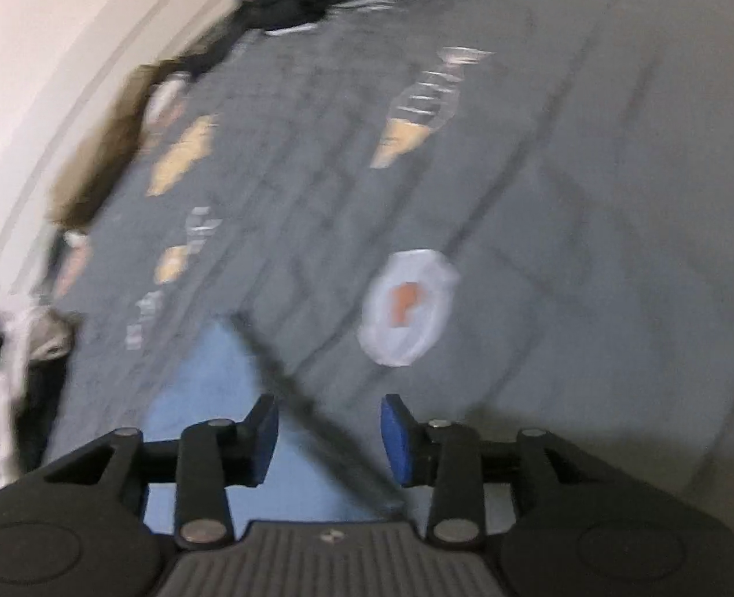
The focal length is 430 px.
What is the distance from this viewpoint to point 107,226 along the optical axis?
1.027m

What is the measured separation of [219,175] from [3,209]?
1.502 metres

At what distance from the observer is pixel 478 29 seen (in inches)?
12.60

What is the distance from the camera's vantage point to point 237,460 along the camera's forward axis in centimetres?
8.8

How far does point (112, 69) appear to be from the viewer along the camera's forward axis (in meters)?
1.309

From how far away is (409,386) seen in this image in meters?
0.216

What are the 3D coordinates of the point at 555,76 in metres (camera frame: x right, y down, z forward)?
(0.128, -0.146, 0.238)

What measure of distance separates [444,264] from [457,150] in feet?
0.286

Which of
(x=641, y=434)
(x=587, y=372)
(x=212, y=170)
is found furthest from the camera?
(x=212, y=170)

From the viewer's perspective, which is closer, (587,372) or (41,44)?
(587,372)

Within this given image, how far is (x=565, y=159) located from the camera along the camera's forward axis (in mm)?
211

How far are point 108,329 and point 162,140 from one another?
0.676 meters

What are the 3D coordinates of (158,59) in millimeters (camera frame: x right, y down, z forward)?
(-809, -966, 1382)

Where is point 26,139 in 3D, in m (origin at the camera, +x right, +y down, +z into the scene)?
(-1.350, -0.655, 1.239)

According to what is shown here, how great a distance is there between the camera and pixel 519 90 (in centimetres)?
25.5

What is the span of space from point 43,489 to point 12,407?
0.789 meters

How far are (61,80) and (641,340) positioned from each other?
190.8cm

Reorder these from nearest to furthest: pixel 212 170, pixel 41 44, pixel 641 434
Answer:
pixel 641 434 < pixel 212 170 < pixel 41 44

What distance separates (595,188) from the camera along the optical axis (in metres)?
0.193

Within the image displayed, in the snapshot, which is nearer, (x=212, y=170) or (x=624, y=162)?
(x=624, y=162)

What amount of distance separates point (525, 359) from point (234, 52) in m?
1.189

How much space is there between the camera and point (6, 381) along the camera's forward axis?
574 mm

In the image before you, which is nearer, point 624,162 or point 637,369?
point 637,369
